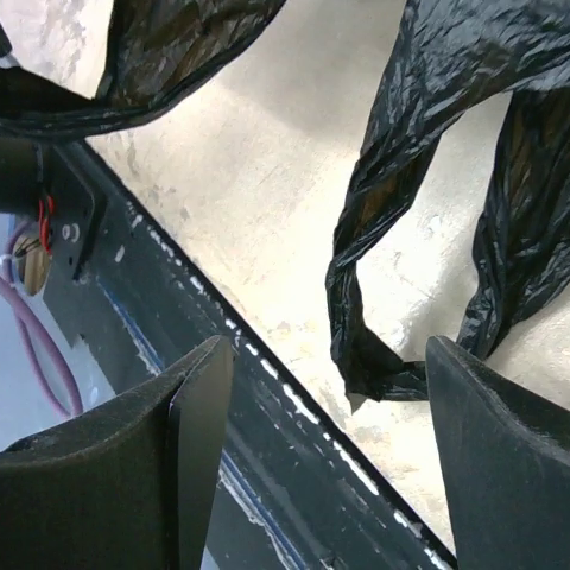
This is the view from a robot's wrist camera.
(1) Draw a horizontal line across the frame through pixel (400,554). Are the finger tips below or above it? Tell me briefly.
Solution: The finger tips appear above pixel (400,554) in the frame.
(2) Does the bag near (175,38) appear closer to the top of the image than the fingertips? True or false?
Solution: True.
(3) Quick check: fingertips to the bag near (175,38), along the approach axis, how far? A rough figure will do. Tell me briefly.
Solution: The along-axis distance from the fingertips to the bag near (175,38) works out to 11cm.
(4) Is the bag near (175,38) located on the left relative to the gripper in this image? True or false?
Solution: True.
